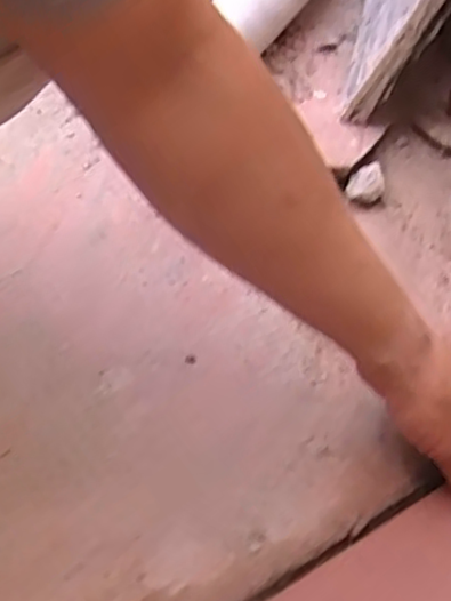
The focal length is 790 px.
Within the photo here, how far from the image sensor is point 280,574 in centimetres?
46.9

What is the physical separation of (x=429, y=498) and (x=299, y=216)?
22.2cm

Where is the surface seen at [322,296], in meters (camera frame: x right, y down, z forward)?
(0.052, -0.002, 0.430)

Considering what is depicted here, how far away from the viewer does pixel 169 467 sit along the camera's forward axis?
0.503m

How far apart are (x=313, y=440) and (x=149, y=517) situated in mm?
120

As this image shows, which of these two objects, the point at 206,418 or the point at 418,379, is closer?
the point at 418,379

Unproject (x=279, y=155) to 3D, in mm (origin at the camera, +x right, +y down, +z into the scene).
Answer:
(26, -71, 385)

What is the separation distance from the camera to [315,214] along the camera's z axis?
40.3 centimetres

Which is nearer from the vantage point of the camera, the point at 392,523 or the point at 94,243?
the point at 392,523

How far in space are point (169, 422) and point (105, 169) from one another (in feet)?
0.885

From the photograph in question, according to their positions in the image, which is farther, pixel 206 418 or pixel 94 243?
pixel 94 243

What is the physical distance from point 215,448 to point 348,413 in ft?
0.315

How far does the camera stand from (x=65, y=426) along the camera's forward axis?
0.515 metres

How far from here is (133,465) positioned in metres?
0.500

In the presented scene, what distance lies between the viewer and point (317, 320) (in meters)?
0.449

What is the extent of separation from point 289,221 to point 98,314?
0.763ft

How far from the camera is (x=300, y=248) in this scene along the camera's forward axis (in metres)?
0.411

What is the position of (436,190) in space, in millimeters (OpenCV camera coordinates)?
(190, -99, 713)

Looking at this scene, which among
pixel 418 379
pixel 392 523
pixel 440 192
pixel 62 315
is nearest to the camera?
pixel 418 379

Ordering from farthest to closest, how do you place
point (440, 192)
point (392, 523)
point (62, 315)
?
point (440, 192)
point (62, 315)
point (392, 523)

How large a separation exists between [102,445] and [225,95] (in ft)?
0.811

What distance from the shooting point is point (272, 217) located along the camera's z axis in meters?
0.401

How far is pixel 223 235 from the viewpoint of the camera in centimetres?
41.0
